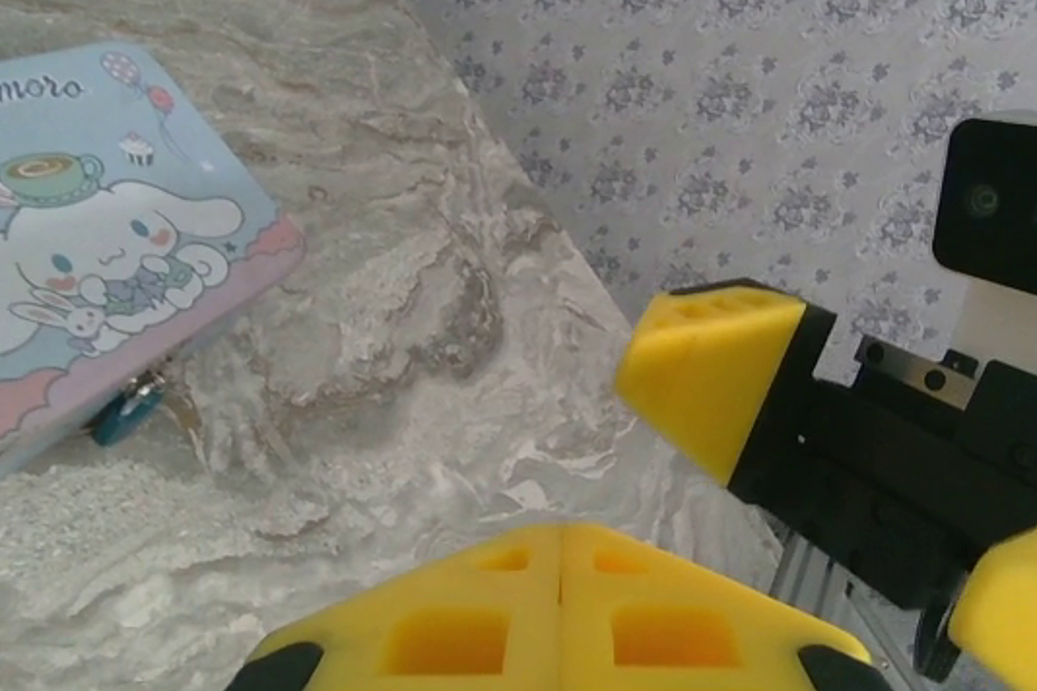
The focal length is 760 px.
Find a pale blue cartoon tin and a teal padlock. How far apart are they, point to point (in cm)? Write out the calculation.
Pale blue cartoon tin: at (72, 251), depth ≈ 27.6 cm
Teal padlock: at (121, 412), depth ≈ 31.1 cm
Gap across the image ≈ 6.5 cm
Depth gap = 31.1 - 27.6 = 3.5 cm
Total distance = √(gap across the image² + depth gap²) = √(6.5² + 3.5²) = 7.4 cm
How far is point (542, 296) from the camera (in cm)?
61.0
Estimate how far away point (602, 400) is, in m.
0.60
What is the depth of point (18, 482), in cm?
29.6
